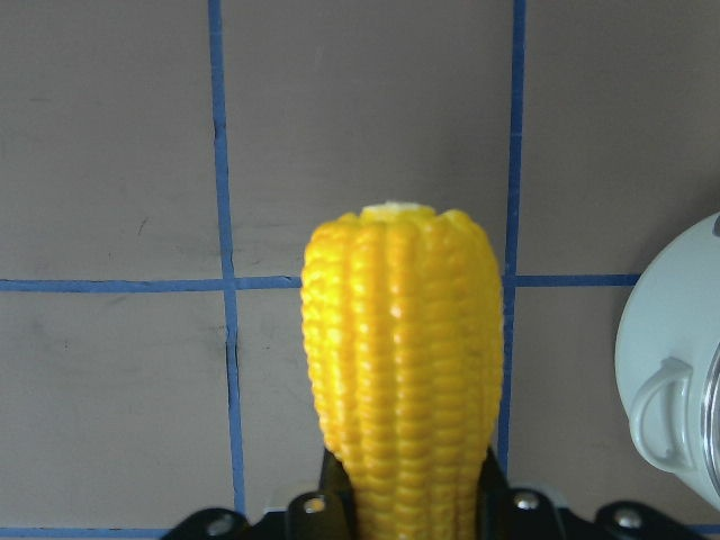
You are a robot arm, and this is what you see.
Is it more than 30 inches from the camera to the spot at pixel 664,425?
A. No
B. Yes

A.

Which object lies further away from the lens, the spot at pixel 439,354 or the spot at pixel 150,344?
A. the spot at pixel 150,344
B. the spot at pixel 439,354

A.

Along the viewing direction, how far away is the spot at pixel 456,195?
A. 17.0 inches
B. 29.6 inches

A.

